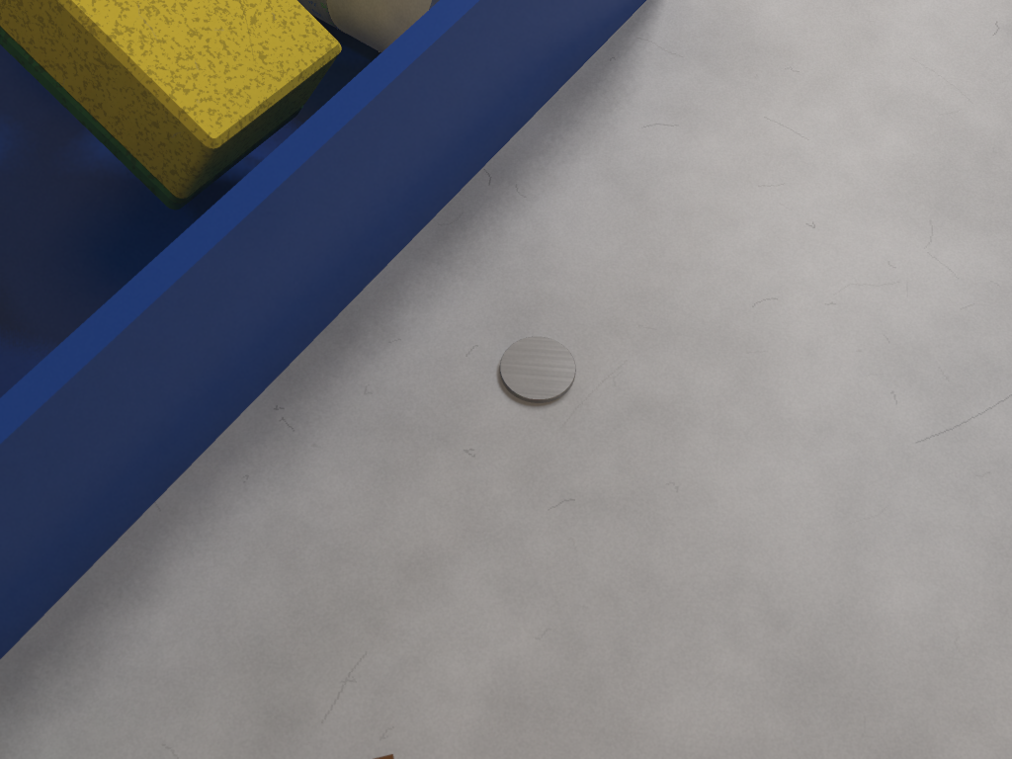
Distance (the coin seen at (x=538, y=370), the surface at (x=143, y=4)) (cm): 15.4
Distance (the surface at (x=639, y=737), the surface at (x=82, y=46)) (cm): 24.1
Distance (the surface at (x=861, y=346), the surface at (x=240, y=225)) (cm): 19.5
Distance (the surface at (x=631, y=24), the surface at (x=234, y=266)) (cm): 20.8
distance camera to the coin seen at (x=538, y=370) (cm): 41.0
